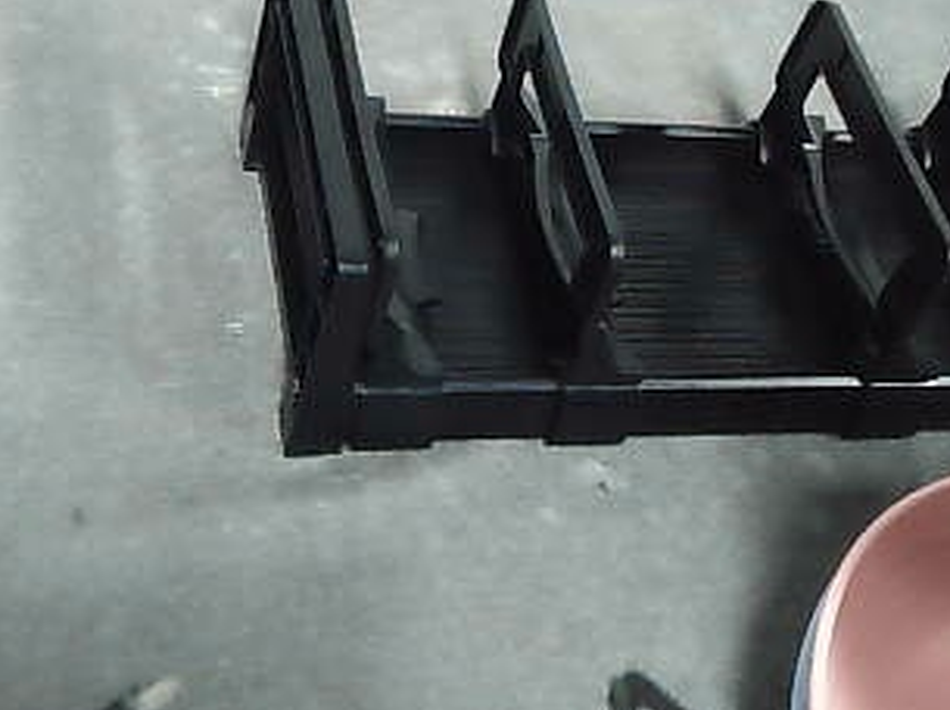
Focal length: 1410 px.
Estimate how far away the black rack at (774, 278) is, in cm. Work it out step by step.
Real size ≈ 12.8 cm
Edge pixels: (802, 17), (802, 431)
Size in the image = 431 - 17 = 414 px
Distance from the camera = focal length × real size / size in the image = 1410 × 12.8 / 414 = 43.6 cm
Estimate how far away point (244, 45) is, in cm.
47.1
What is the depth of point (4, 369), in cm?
37.6
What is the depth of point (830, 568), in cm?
39.7
